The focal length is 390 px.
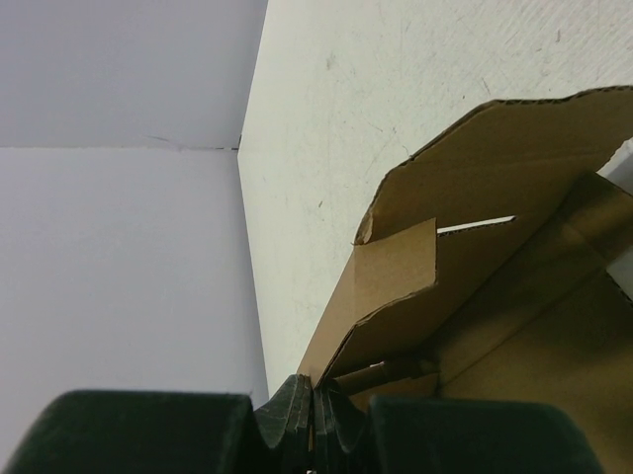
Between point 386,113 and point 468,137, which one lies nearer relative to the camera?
point 468,137

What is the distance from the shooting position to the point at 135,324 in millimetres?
689

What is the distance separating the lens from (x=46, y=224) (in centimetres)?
71.6

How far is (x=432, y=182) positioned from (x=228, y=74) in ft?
2.266

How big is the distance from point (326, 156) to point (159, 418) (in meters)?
0.341

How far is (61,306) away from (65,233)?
0.459ft

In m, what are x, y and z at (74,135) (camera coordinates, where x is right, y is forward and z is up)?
(-0.468, 0.752, 0.195)

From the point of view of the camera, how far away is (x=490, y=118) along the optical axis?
0.079 meters

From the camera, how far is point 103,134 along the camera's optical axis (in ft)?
2.523

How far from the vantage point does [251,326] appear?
0.744 meters

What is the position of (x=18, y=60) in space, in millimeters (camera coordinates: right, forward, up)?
(-449, 583, 266)

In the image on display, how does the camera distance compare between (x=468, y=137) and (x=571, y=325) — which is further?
(x=571, y=325)

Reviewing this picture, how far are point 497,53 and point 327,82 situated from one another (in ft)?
0.679

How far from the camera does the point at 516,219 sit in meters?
0.123

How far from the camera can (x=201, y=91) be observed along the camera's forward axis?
72.0 centimetres

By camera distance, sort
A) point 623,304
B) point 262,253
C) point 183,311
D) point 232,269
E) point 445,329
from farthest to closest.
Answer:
point 232,269 > point 183,311 > point 262,253 > point 445,329 > point 623,304

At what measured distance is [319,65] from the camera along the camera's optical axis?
0.367 metres

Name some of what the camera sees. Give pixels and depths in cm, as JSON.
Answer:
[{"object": "box", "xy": [476, 247], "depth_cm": 12.7}]
